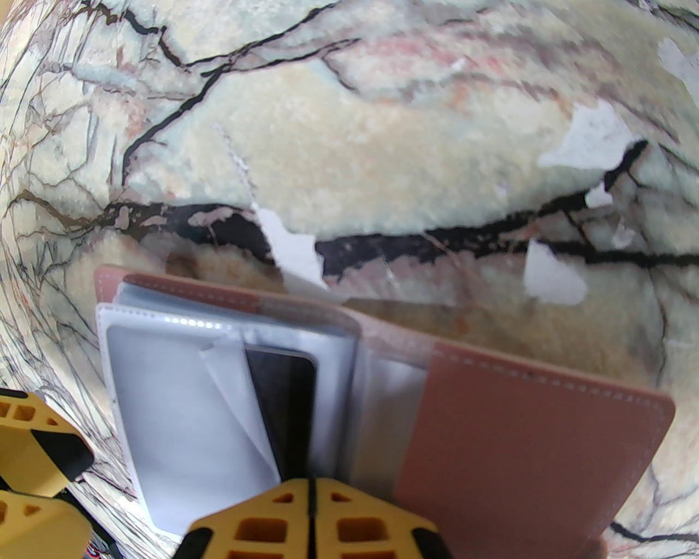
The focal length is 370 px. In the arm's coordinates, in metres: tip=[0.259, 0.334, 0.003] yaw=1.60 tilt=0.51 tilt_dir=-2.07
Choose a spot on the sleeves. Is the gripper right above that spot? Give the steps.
Sleeves: pixel (333, 408)
Where the gripper would land: (329, 458)
Offset right in the image ≈ 0.005 m
Offset up in the image ≈ 0.023 m
Image right, in the arm's axes = (cos(yaw), sin(yaw)) = (cos(1.60), sin(1.60)) = (-0.029, 1.000)
Image up, in the arm's axes = (-sin(yaw), cos(yaw)) = (-1.000, -0.029)
Move = offset right * image right + offset up * image up = 0.005 * (-0.029, 1.000) + 0.023 * (-1.000, -0.029) = (-0.023, 0.004) m
Target = tip + move = (0.259, 0.334) + (-0.023, 0.004) = (0.236, 0.338) m
Distance to move = sqrt((-0.023)^2 + 0.004^2) = 0.023 m
Lined up (within 0.02 m)? 0.023 >= 0.02, so no
